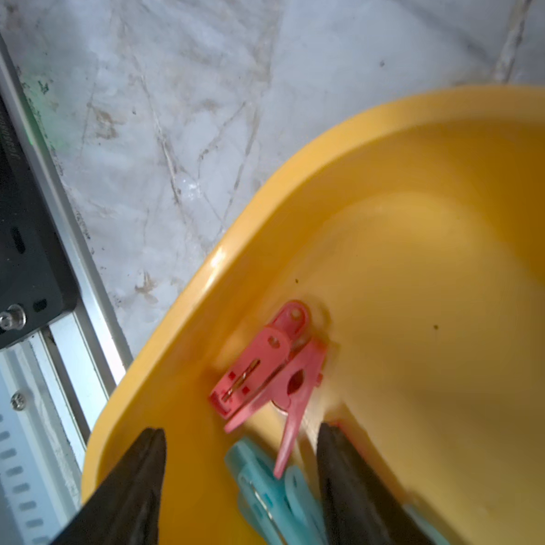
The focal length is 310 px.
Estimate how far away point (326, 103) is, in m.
0.123
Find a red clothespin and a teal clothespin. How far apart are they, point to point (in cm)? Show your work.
Red clothespin: pixel (265, 355), depth ~ 12.6 cm
Teal clothespin: pixel (281, 509), depth ~ 12.4 cm
Offset in the image plane ~ 5.7 cm
Depth offset = 12.6 - 12.4 = 0.2 cm
Distance = sqrt(offset in the image plane**2 + depth offset**2) = sqrt(5.7**2 + 0.2**2) = 5.7 cm
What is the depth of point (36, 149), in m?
0.171
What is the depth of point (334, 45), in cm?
12.0
